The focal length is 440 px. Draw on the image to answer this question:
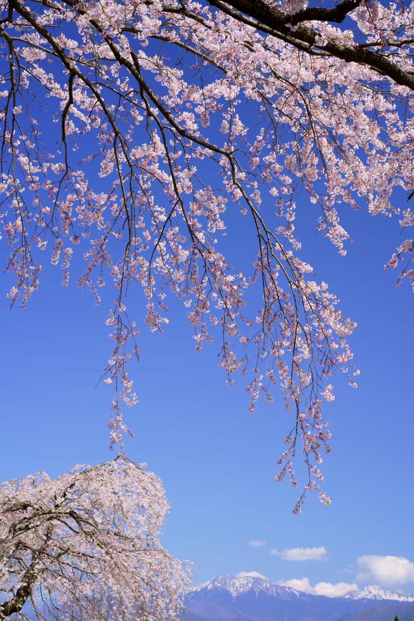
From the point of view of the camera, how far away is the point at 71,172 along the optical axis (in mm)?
5492

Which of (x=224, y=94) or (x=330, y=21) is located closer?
(x=330, y=21)

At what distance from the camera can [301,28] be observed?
297 centimetres

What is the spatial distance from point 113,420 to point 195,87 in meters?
3.80

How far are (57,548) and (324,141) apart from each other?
7865 mm

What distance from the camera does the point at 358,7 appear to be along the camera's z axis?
2553 mm

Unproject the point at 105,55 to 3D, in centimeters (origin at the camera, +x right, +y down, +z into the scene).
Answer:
(-101, -254, 438)

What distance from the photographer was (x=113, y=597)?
24.7 ft

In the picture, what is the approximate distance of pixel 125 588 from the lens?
757 cm

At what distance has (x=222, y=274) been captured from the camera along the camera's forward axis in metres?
4.89

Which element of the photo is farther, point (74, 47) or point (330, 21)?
point (74, 47)

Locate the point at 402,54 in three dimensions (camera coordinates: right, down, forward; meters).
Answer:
(1.64, -2.13, 3.67)

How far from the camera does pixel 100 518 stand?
27.3 ft

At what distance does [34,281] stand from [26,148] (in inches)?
69.3

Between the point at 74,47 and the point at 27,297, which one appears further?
the point at 27,297

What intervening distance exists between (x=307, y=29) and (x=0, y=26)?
11.6 feet

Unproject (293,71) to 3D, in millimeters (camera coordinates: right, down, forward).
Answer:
(810, -2231, 4105)

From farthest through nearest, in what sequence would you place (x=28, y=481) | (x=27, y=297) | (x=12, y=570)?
(x=28, y=481) → (x=12, y=570) → (x=27, y=297)

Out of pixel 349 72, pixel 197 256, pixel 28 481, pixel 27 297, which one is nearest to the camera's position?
pixel 349 72

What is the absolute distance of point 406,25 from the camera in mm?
3449

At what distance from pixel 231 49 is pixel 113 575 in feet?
26.7

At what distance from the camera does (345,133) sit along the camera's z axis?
507 cm

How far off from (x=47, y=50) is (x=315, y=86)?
2.81 metres
